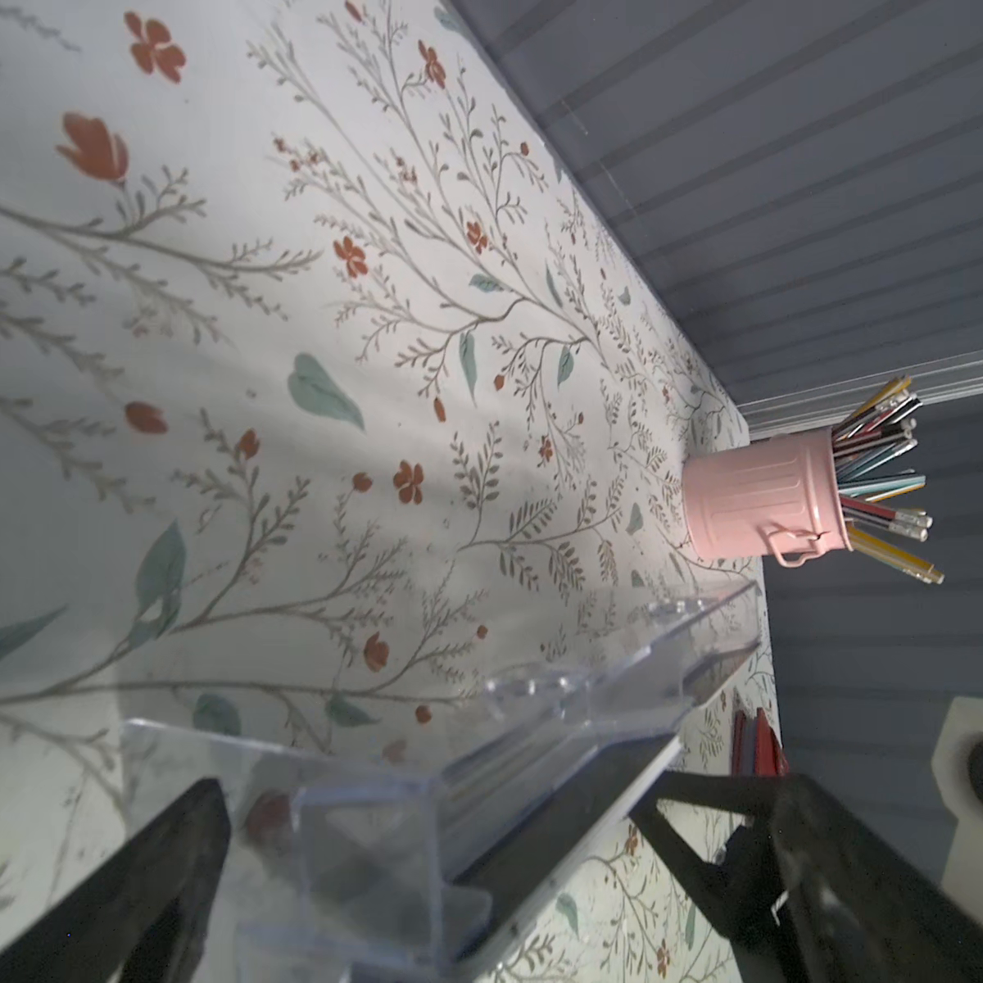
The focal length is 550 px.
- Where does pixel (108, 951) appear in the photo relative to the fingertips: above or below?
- In the photo, pixel (108, 951) is below the fingertips.
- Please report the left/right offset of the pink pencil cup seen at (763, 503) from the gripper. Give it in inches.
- Looks like 8.4in to the right.
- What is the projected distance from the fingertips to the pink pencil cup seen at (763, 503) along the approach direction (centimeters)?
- Looks like 32.4cm.
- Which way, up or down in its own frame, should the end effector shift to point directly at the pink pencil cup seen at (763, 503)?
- You'd move down.
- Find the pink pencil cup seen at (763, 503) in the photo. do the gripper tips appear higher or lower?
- The gripper tips are lower in the photo.
